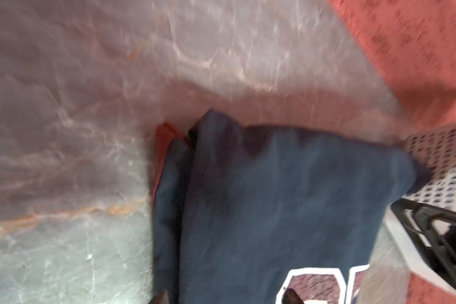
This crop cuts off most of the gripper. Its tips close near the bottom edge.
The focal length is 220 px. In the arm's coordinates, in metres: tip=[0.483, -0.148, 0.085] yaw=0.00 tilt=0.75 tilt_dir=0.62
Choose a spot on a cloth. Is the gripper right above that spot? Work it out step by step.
Cloth: pixel (271, 201)
Spot straight below the gripper: (163, 253)
Offset right in the image ≈ 0.060 m
Offset up in the image ≈ 0.034 m
Image right, in the arm's axes = (cos(yaw), sin(yaw)) = (cos(0.00), sin(0.00)) = (1.000, 0.000)
Image up, in the arm's axes = (-sin(yaw), cos(yaw)) = (0.000, 1.000)
Move = offset right × image right + offset up × image up = 0.060 × (1.000, 0.000) + 0.034 × (0.000, 1.000) = (0.060, 0.034) m
Target = tip + move = (0.483, -0.148) + (0.060, 0.034) = (0.543, -0.114) m
Distance to move = √(0.060² + 0.034²) = 0.069 m
Lined up (within 0.02 m)? 0.069 ≥ 0.02, so no
